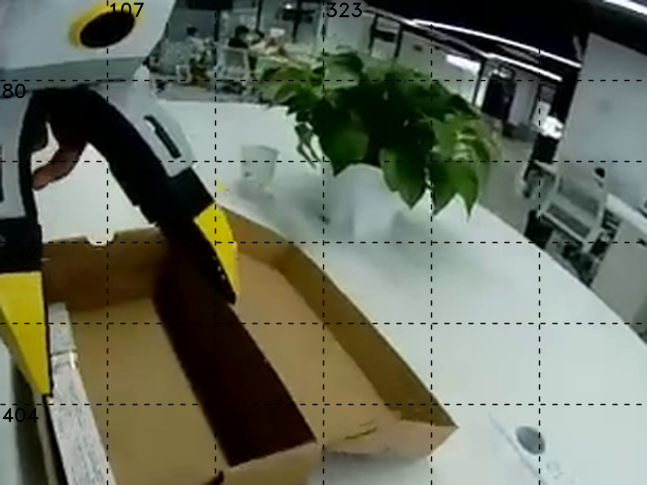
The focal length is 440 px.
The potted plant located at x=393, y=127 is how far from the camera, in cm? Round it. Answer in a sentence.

The photo places the potted plant located at x=393, y=127 at a depth of 63 centimeters.

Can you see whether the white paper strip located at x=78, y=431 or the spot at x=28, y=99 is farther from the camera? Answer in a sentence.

Comparing the white paper strip located at x=78, y=431 with the spot at x=28, y=99, the object at greater depth is the white paper strip located at x=78, y=431.

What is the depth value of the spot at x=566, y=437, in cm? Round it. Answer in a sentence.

By my estimate, the spot at x=566, y=437 is 43 centimeters from the camera.

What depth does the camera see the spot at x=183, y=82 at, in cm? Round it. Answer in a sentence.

Seen from the camera, the spot at x=183, y=82 lies at a depth of 541 centimeters.

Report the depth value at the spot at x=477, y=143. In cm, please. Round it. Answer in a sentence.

From where the picture was taken, the spot at x=477, y=143 is about 67 centimeters away.

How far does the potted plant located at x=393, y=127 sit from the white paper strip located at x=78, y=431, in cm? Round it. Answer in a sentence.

The white paper strip located at x=78, y=431 and the potted plant located at x=393, y=127 sit about 56 centimeters from each other.

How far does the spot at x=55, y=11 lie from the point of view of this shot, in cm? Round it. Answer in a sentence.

The scene depth at the spot at x=55, y=11 is 12 centimeters.

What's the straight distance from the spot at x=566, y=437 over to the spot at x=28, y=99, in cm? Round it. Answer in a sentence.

From the spot at x=566, y=437 to the spot at x=28, y=99 it is 57 centimeters.

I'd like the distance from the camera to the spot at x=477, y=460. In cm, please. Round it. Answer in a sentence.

The estimated depth of the spot at x=477, y=460 from the camera is 37 centimeters.

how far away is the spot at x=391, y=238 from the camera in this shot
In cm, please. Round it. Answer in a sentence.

The distance from the camera to the spot at x=391, y=238 is 78 centimeters.

